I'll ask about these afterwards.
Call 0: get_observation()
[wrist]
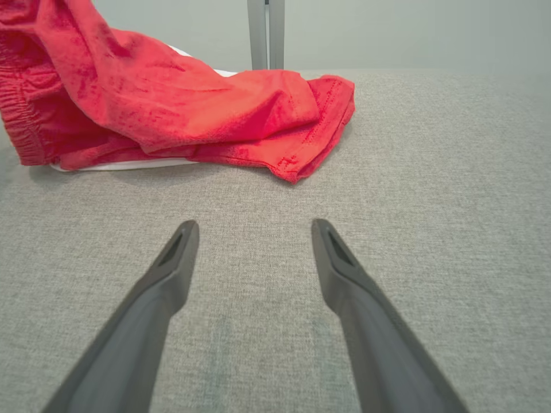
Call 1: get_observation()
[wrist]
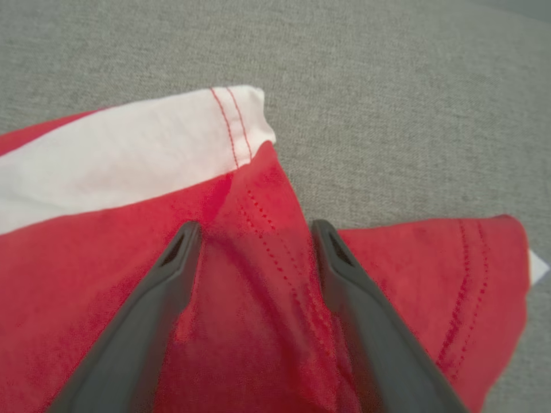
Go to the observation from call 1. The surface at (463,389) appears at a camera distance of 95mm.
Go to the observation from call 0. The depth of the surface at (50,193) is 201mm.
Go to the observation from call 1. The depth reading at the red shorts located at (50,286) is 88mm.
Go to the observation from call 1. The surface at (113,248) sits 96mm from the camera.
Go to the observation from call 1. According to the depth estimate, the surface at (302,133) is 124mm from the camera.
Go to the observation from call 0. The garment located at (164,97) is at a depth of 196mm.
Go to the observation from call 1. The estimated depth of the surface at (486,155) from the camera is 136mm.
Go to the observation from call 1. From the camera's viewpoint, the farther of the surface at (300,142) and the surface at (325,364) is the surface at (300,142).
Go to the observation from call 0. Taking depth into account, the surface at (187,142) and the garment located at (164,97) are 39mm apart.
